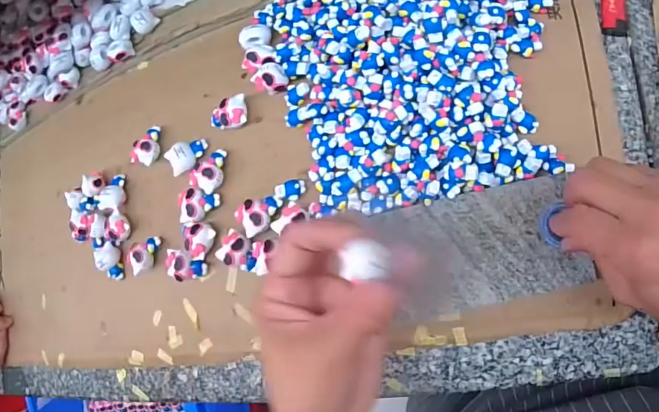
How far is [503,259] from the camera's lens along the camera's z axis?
278mm

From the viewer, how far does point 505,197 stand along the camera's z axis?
0.926 feet

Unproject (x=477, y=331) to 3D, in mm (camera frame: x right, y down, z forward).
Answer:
(102, 87, 299)

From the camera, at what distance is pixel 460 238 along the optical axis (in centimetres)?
28.8

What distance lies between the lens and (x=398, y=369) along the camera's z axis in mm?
323

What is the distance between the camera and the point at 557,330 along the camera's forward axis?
28.6 centimetres

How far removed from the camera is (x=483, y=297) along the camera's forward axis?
0.278 metres

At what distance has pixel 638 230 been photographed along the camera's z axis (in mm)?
182

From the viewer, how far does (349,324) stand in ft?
0.689

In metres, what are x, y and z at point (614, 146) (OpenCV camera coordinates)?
(0.196, -0.051, 0.280)

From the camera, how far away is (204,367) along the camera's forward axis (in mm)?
376
